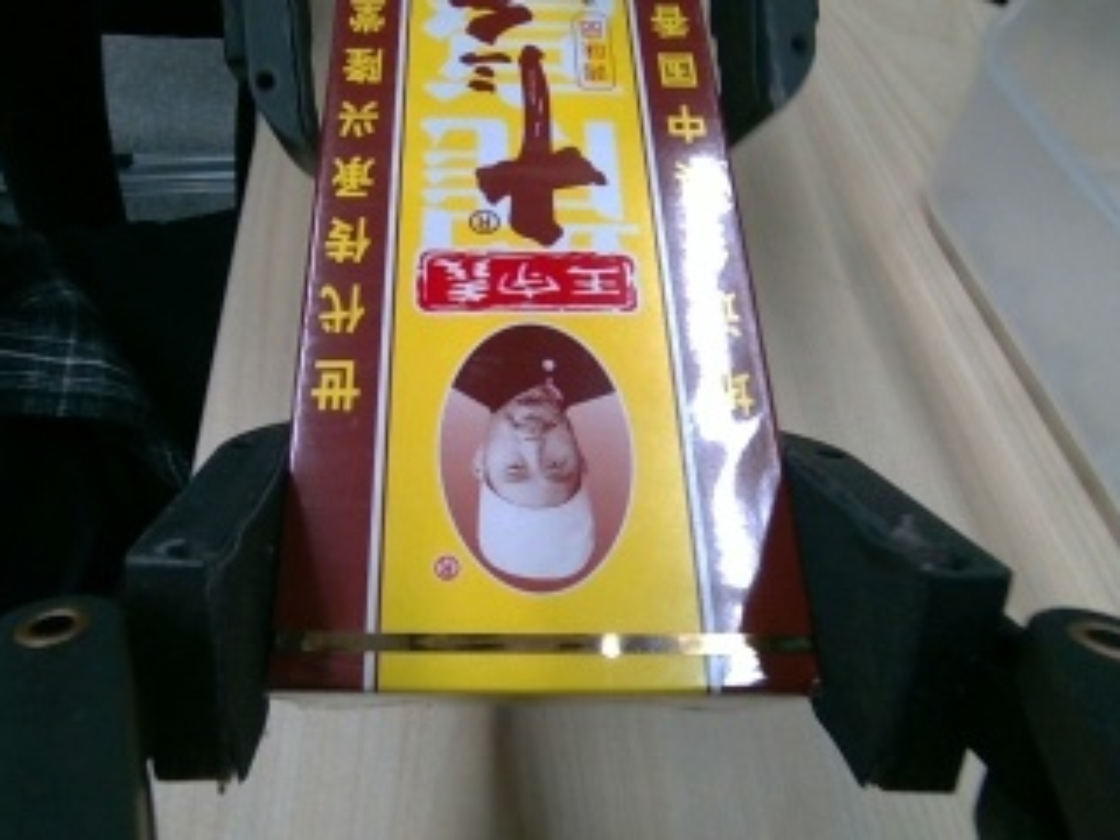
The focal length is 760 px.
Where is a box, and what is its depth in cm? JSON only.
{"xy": [540, 551], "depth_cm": 8.1}
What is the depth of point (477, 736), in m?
0.154
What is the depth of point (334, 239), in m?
0.096
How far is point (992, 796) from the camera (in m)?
0.065
